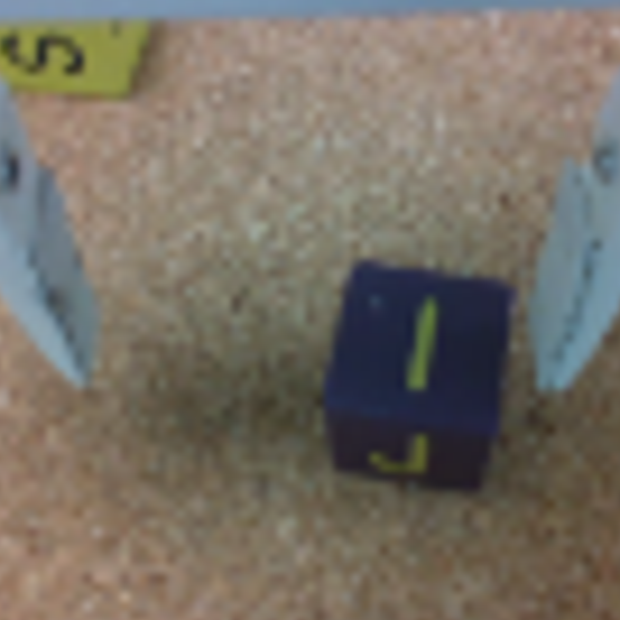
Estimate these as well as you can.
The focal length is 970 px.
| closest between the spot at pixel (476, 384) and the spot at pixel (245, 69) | spot at pixel (476, 384) |
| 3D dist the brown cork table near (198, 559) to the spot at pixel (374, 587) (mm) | 38 |
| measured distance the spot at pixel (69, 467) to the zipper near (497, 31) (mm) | not in view |
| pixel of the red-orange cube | can't see any red-orange cube |
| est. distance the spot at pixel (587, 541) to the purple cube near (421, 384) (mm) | 60 |
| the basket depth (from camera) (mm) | no basket in this image |
